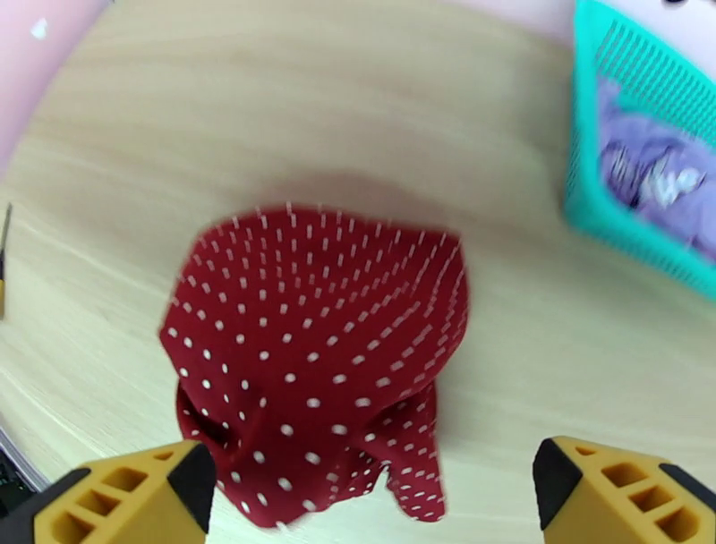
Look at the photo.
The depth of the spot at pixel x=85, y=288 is 28.7 cm.
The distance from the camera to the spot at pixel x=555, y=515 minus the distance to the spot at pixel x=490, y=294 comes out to -21.2 cm.
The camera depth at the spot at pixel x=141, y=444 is 26.5 cm.
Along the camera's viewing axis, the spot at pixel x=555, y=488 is 7.7 cm out.
